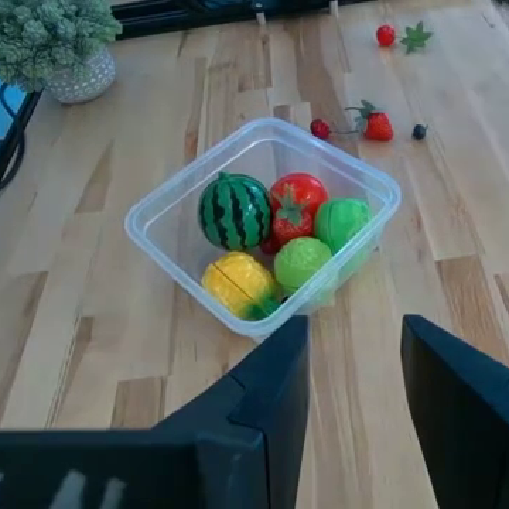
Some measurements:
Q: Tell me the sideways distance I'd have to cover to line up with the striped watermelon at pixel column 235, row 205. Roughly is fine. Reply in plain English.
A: Best guess: 8 centimetres left.
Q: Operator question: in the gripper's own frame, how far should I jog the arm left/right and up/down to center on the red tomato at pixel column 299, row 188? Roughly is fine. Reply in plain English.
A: Move the gripper 3 centimetres left and 3 centimetres down.
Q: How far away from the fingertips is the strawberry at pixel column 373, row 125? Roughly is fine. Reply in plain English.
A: Something like 42 centimetres.
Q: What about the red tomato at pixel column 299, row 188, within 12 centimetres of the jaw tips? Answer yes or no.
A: No.
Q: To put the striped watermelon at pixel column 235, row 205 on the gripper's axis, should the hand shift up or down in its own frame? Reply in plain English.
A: Move down.
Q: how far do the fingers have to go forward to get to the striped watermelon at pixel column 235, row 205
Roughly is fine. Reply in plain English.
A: 27 centimetres more.
